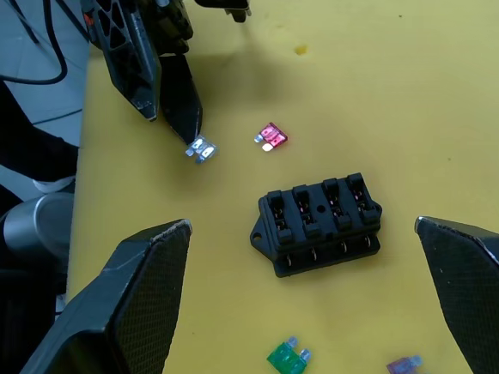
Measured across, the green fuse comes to 18 millimeters.
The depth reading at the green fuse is 173 millimeters.
